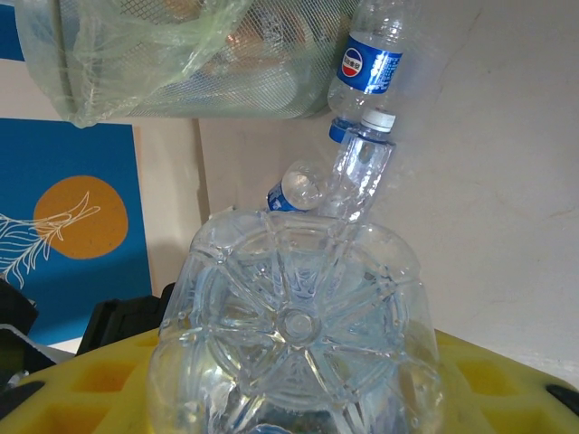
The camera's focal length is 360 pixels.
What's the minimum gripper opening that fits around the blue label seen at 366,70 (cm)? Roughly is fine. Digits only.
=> 5
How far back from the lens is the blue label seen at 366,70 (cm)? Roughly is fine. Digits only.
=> 34
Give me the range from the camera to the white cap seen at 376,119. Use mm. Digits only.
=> 354
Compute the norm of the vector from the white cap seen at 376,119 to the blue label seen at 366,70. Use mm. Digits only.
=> 48
